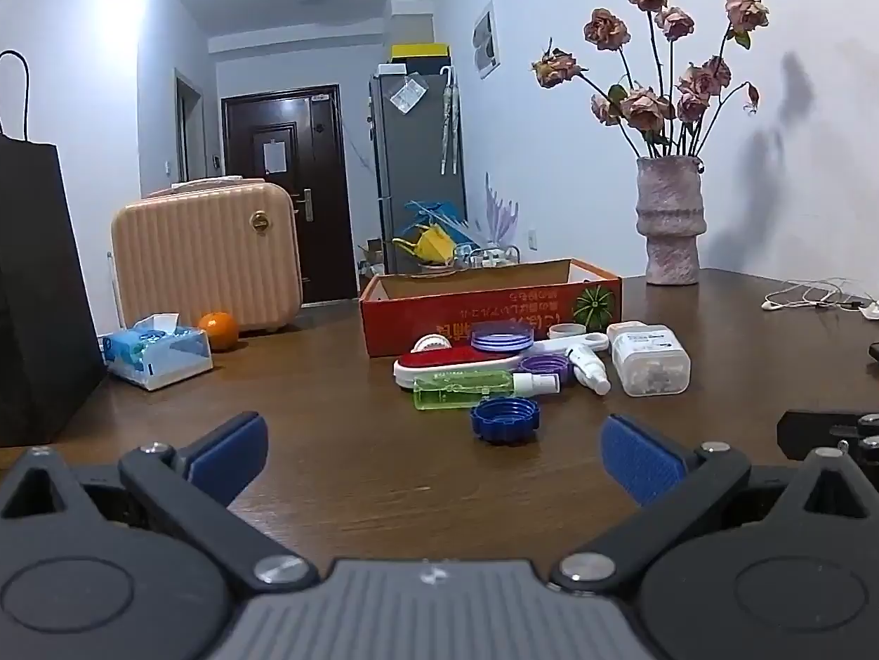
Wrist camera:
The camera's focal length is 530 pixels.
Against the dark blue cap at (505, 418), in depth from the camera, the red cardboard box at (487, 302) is farther.
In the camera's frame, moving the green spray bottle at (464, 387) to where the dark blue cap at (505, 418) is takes 1 inch right, 1 inch down and 2 inches back.
